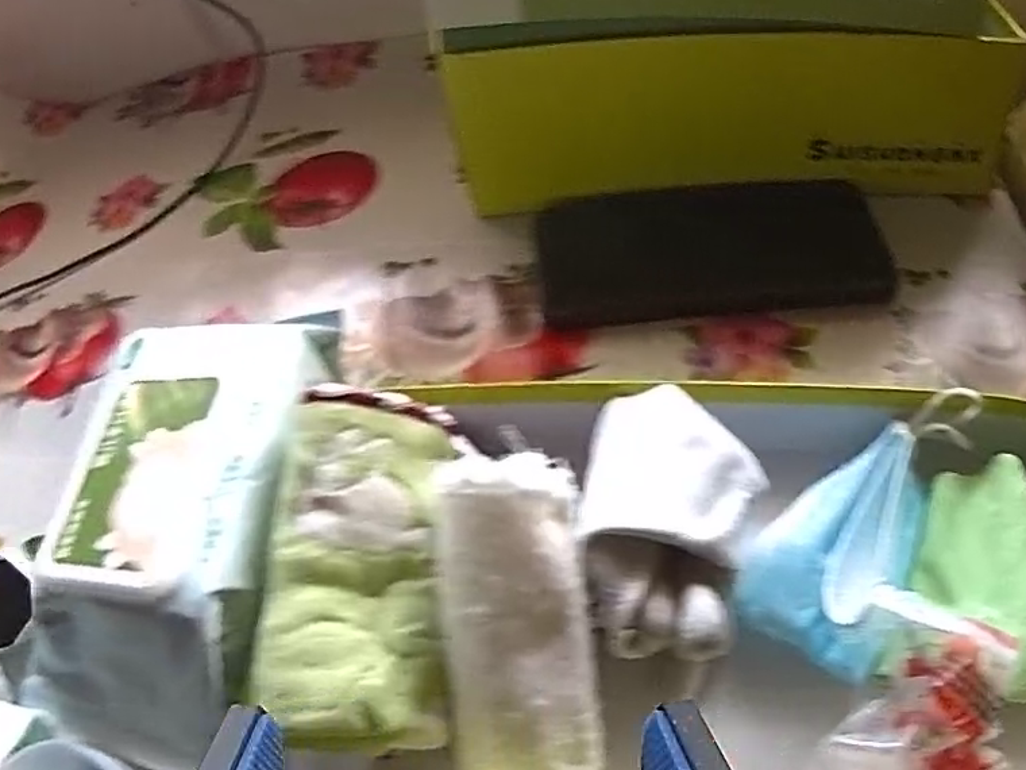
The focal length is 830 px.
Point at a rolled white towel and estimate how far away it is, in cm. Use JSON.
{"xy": [527, 645], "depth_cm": 23.5}
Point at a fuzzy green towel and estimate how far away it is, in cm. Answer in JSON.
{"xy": [344, 618], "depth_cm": 24.8}
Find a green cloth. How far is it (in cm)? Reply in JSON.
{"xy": [992, 563], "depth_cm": 24.0}
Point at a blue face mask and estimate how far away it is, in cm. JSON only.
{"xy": [830, 563], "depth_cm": 24.2}
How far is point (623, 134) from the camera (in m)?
0.348
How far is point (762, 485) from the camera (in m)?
0.246
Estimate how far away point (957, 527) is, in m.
0.255
